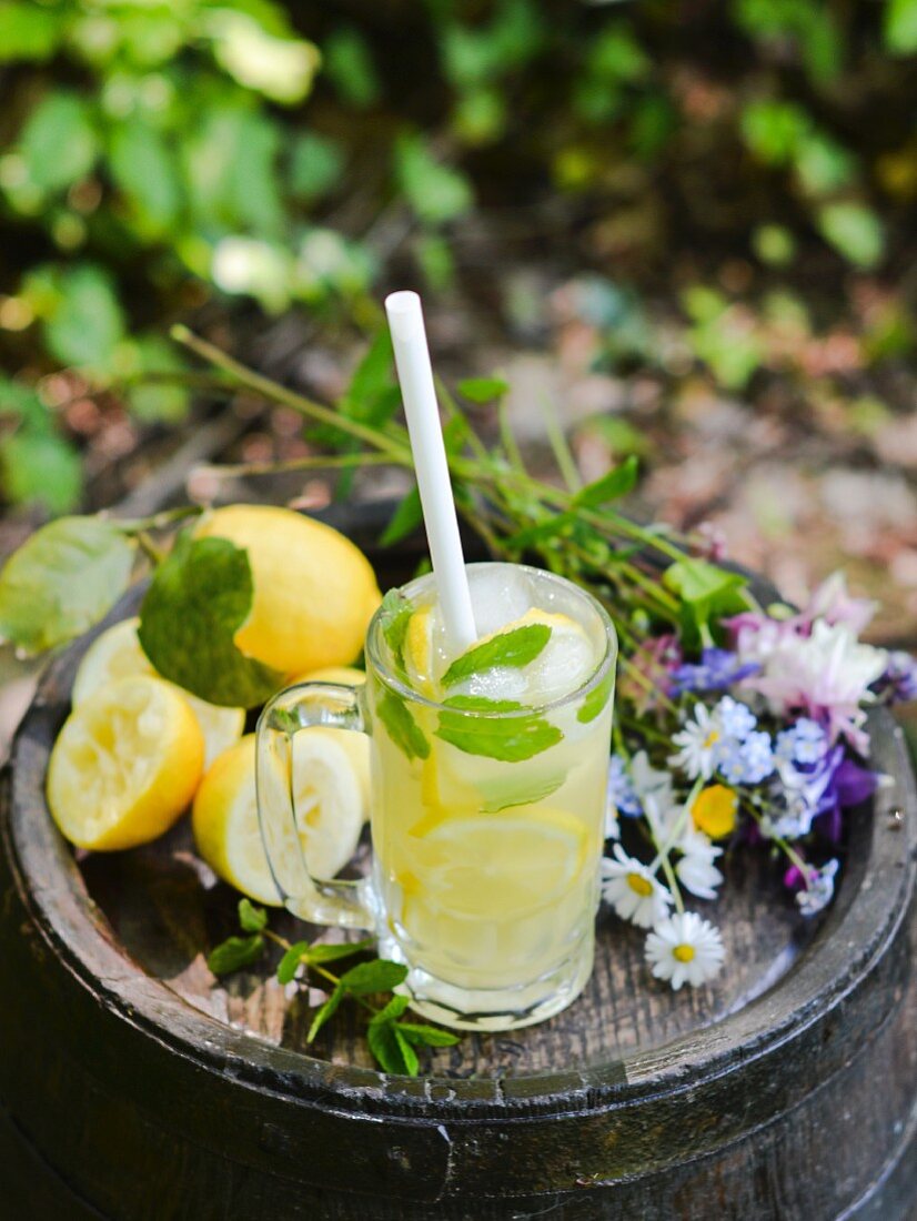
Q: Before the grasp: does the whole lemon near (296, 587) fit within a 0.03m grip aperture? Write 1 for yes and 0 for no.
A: 0
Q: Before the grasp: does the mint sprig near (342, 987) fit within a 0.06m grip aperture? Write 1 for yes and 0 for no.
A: 1
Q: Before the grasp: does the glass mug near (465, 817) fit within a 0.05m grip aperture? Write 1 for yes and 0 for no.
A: 0
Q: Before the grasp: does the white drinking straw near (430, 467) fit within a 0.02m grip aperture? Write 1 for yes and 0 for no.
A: 1
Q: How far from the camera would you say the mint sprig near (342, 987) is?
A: 62.0cm
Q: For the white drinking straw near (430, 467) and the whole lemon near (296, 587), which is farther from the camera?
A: The whole lemon
